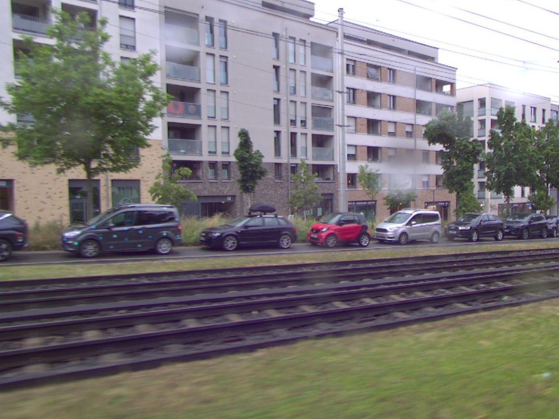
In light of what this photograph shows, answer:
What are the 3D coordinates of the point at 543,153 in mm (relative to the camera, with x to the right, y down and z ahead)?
(21443, -4416, 37453)

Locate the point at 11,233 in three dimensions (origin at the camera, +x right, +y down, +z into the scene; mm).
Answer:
(-8328, 708, 15537)

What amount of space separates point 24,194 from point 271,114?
21115 mm

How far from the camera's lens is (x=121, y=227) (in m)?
17.0

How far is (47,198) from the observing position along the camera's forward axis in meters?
33.6

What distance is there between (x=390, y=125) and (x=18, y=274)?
1920 inches

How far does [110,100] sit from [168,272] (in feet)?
27.7

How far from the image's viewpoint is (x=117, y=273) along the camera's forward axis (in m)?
10.9

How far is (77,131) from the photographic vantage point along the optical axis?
17.6 m

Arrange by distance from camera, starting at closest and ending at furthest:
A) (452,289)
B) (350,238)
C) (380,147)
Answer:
(452,289) → (350,238) → (380,147)

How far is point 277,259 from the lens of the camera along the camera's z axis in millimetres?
13115

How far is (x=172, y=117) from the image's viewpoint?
38.7m

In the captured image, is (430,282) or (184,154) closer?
(430,282)

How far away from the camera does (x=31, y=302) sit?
25.3 feet

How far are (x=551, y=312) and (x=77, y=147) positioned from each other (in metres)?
17.4

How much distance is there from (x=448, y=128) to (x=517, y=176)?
826 centimetres

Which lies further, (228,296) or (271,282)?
(271,282)

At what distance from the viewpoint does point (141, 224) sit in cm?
1730

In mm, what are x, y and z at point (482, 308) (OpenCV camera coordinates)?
(2919, 1367, 6659)

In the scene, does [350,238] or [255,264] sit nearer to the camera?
[255,264]

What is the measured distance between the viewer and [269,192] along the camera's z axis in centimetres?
4433

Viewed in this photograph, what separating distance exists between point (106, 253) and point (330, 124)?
34786 mm

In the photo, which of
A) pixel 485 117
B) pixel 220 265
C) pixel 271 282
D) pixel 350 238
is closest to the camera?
pixel 271 282
